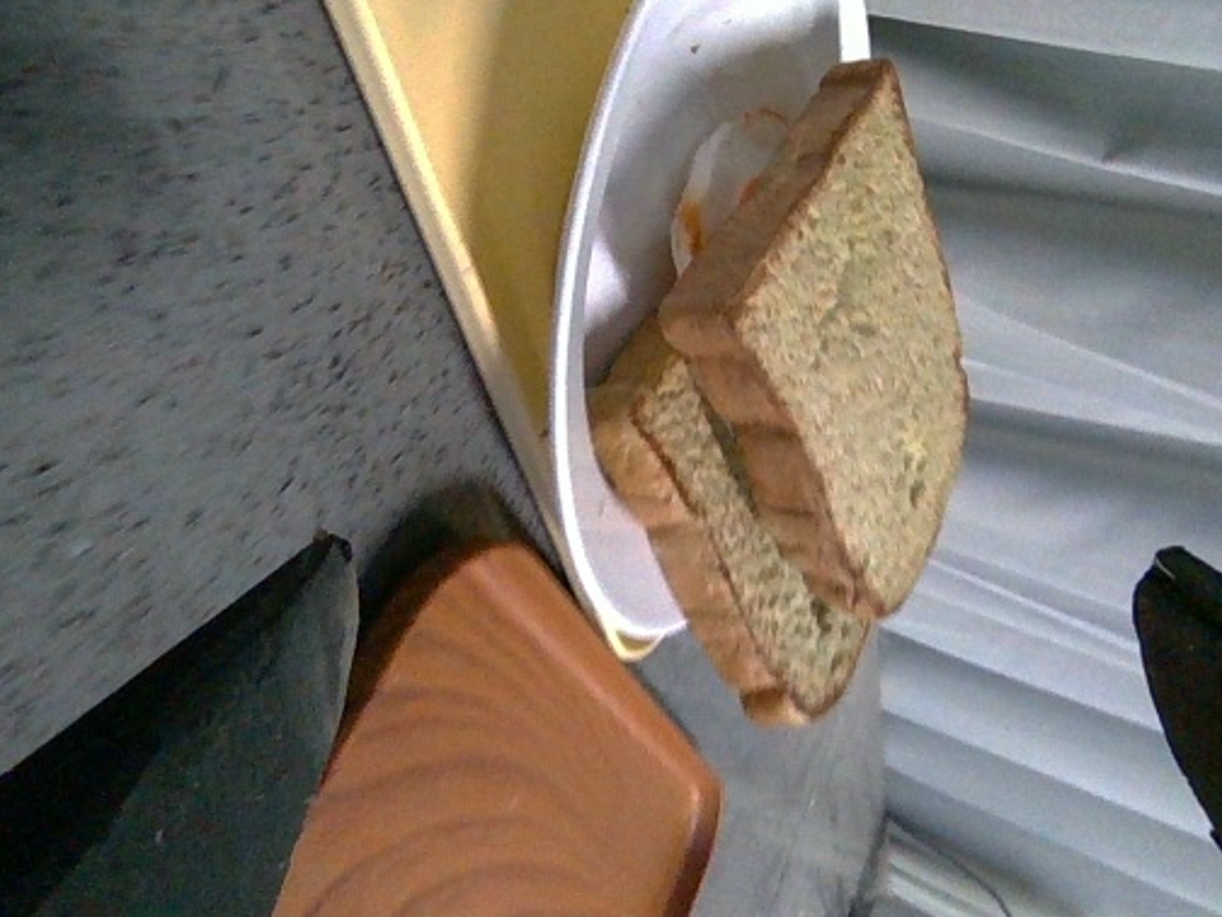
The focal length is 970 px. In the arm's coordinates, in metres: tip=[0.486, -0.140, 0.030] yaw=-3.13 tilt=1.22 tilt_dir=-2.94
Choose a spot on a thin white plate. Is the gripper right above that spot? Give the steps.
Thin white plate: at (745, 10)
Spot straight below the gripper: (58, 425)
Gap right in the image: about 0.191 m
Gap up in the image: about 0.058 m
Image right, in the arm's axes = (cos(yaw), sin(yaw)) = (cos(-3.13), sin(-3.13)) = (-1.000, -0.012)
Image up, in the arm's axes = (-sin(yaw), cos(yaw)) = (0.012, -1.000)
Move = gap right * image right + gap up * image up = 0.191 * (-1.000, -0.012) + 0.058 * (0.012, -1.000) = (-0.190, -0.060) m
Target = tip + move = (0.486, -0.140) + (-0.190, -0.060) = (0.296, -0.200) m
Distance to move = sqrt((-0.190)^2 + (-0.060)^2) = 0.199 m
Lined up (within 0.02 m)? 0.199 >= 0.02, so no
